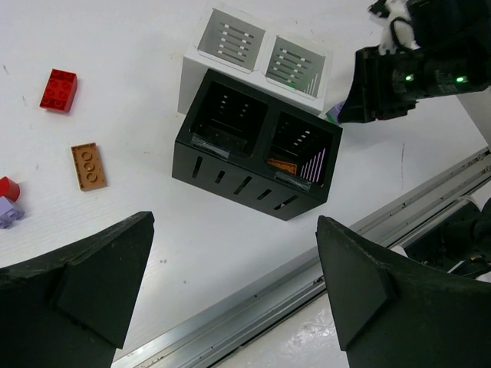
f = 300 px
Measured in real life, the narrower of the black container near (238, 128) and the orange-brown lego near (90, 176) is the orange-brown lego.
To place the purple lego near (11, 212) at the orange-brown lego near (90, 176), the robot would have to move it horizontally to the right in the image.
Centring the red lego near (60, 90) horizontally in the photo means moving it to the right.
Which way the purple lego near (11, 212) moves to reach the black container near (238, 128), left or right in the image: right.
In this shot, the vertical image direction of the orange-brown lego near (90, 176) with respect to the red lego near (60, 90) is down.
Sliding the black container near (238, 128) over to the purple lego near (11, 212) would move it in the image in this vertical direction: down.
